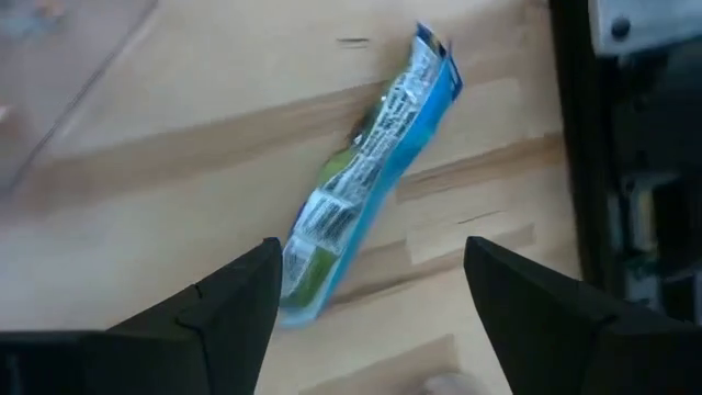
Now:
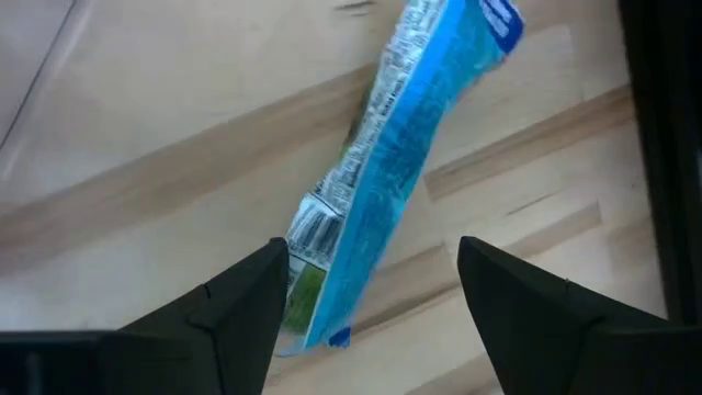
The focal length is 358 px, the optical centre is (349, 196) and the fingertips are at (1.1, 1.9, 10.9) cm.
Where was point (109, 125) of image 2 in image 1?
[151, 101]
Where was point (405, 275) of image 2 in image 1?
[371, 263]
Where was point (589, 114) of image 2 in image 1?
[529, 151]
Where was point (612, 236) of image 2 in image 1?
[545, 255]
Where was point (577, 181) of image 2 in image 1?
[516, 204]
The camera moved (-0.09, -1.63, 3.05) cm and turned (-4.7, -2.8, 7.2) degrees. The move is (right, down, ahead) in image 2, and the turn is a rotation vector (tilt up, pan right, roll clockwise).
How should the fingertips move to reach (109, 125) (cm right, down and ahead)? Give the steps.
Match in image 1: (151, 101)
Lens distortion: small
Corrected for the turn = (151, 101) rotated by (4.7, 2.8, -7.2) degrees = (157, 97)
Parallax in x = 157 - 109 = 48 px
Pixels from centre = 157 - 349 = -192 px
Depth = (focal length * move right - pixels from centre * move ahead) / parallax = (358 * (-0.09) - (-192) * 3.05) / 48 = (-32.22 - (-585.6)) / 48 = 553.38 / 48 = 11.5 cm
Right of the camera = (x - centre x) * depth / focal length = (109 - 349) * 11.5 / 358 = -7.7 cm
Down from the camera = (y - centre y) * depth / focal length = (125 - 196) * 11.5 / 358 = -2.3 cm
Offset = (right, down, depth) - fingertips = (-7.7, -2.3, 11.5) - (1.1, 1.9, 10.9) = (-8.8, -4.2, 0.6) cm
Is that point where the fingertips would close? no
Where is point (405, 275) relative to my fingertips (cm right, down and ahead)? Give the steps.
Match in image 1: (371, 263)
Lens distortion: small
Corrected for the turn = (371, 263) rotated by (4.7, 2.8, -7.2) degrees = (395, 229)
Parallax in y = 229 - 275 = -46 px
Pixels from centre = 229 - 196 = 33 px
Depth = (focal length * move down - pixels from centre * move ahead) / parallax = (358 * (-1.63) - 33 * 3.05) / (-46) = (-583.54 - 100.65) / (-46) = -684.19 / (-46) = 14.9 cm
Right of the camera = (x - centre x) * depth / focal length = (405 - 349) * 14.9 / 358 = 2.3 cm
Down from the camera = (y - centre y) * depth / focal length = (275 - 196) * 14.9 / 358 = 3.3 cm
Offset = (right, down, depth) - fingertips = (2.3, 3.3, 14.9) - (1.1, 1.9, 10.9) = (1.2, 1.4, 4.0) cm
Is that point where the fingertips would close? no
